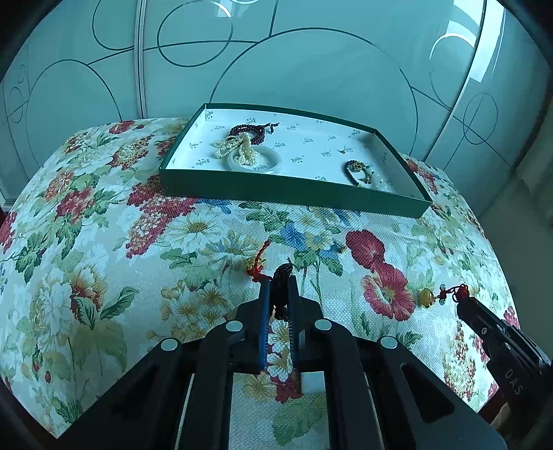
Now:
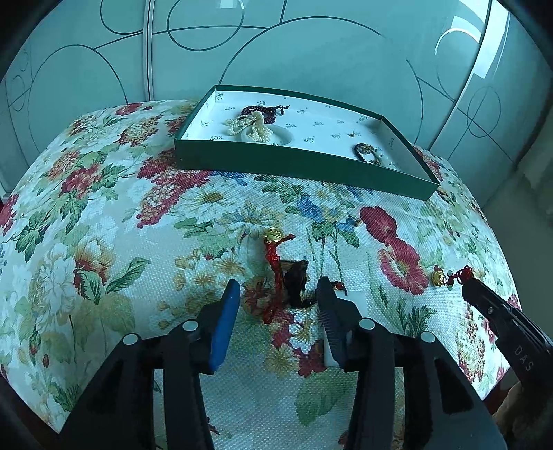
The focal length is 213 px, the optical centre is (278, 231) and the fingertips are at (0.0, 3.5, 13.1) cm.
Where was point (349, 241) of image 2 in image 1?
[332, 270]
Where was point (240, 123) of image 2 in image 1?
[227, 145]
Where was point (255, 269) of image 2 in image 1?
[236, 300]
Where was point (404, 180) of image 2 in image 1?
[394, 200]
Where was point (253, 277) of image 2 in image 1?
[233, 309]
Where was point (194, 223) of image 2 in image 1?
[179, 254]
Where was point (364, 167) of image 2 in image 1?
[352, 191]
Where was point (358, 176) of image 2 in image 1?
[345, 199]
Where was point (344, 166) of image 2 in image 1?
[331, 191]
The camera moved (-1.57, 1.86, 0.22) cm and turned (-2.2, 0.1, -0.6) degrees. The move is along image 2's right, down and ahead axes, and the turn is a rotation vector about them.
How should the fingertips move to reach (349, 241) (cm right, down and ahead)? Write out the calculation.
Match in image 1: (332, 270)
Lens distortion: small
Without the rotation = (332, 270) rotated by (2.2, -0.1, 0.6) degrees = (331, 262)
Disparity in y = 262 - 241 = 21 px
Pixels from centre = 262 - 231 = 31 px
Depth = (focal length * move down - pixels from centre * move ahead) / disparity = (213 * 1.86 - 31 * 0.22) / 21 = (396.18 - 6.82) / 21 = 389.36 / 21 = 18.5 cm
Right of the camera: about 6.4 cm
Down from the camera: about 0.9 cm
From the fingertips = (right, down, depth) - fingertips = (6.4, 0.9, 18.5) - (0.0, 3.5, 13.1) = (6.4, -2.6, 5.4) cm
Is that point where the fingertips would close? no
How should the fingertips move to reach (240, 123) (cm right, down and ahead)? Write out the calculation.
Match in image 1: (227, 145)
Lens distortion: large, but it has little effect on this depth
Without the rotation = (227, 145) rotated by (2.2, -0.1, 0.6) degrees = (227, 135)
Disparity in x = 227 - 240 = -13 px
Pixels from centre = 227 - 278 = -51 px
Depth = (focal length * move right - pixels from centre * move ahead) / disparity = (213 * (-1.57) - (-51) * 0.22) / (-13) = (-334.41 - (-11.22)) / (-13) = -323.19 / (-13) = 24.9 cm
Right of the camera: about -5.0 cm
Down from the camera: about -14.2 cm
From the fingertips = (right, down, depth) - fingertips = (-5.0, -14.2, 24.9) - (0.0, 3.5, 13.1) = (-5.0, -17.7, 11.8) cm
Is that point where the fingertips would close? no
